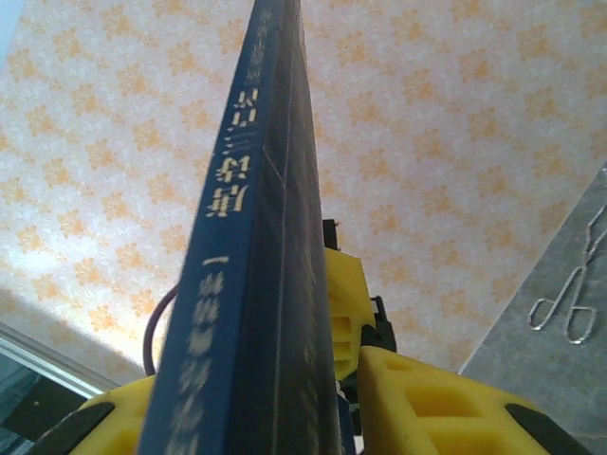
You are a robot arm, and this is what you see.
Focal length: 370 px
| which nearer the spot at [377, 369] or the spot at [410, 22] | the spot at [377, 369] |
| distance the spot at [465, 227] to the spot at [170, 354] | 657mm |
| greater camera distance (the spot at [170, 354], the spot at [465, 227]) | the spot at [465, 227] |
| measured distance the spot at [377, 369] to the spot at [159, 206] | 651mm |
